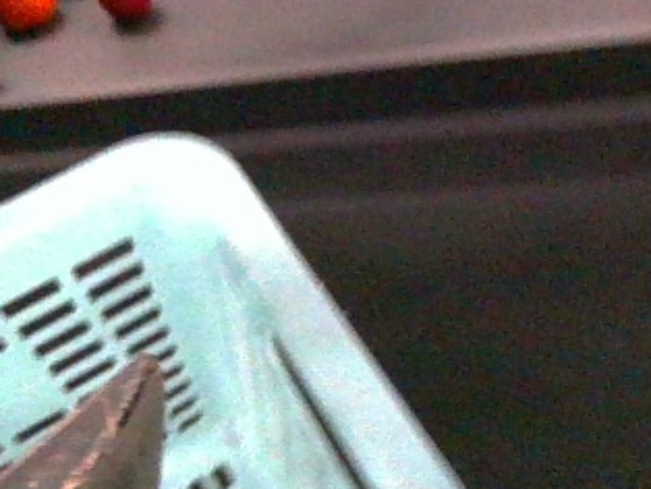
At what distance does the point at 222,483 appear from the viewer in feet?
1.357

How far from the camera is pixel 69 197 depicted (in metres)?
0.321

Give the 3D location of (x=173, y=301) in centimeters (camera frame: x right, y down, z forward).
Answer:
(-6.3, 2.3, 34.9)

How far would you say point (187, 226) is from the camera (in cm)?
32.2

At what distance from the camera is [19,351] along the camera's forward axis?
34.3cm

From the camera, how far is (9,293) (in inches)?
12.75

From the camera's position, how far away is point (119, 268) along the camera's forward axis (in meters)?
0.340

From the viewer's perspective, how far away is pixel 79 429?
0.278 ft

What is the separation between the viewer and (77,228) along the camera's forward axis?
1.063 feet

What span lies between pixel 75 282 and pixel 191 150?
0.236 ft

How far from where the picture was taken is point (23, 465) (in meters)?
0.080

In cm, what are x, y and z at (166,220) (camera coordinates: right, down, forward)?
(-6.1, -1.0, 32.5)

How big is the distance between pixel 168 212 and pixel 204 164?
0.024 meters

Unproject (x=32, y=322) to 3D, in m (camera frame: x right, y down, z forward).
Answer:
(-0.121, 0.032, 0.350)
